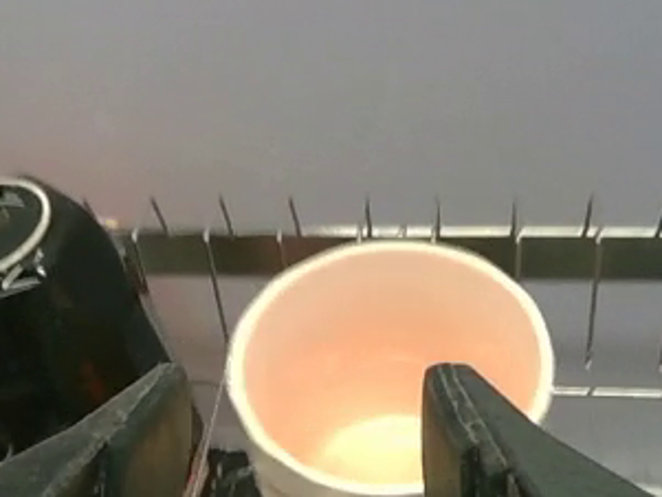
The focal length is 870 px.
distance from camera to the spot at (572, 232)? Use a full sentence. The spot at (572, 232) has a depth from the camera of 35.0 cm.
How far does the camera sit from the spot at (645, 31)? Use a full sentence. Relative to the camera, the spot at (645, 31) sits at a depth of 44.1 cm.
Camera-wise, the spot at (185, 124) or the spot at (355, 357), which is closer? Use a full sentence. Comparing the spot at (185, 124) with the spot at (355, 357), the nearer to the camera is the spot at (355, 357).
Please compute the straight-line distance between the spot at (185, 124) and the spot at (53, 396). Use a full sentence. From the spot at (185, 124) to the spot at (53, 396) it is 30.9 cm.
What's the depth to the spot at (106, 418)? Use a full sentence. The spot at (106, 418) lies at roughly 11.1 cm from the camera.
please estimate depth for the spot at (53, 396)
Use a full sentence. Looking through the camera, the spot at (53, 396) is about 26.0 cm away.
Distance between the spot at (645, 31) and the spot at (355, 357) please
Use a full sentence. Measured point to point, the spot at (645, 31) and the spot at (355, 357) are 27.8 cm apart.
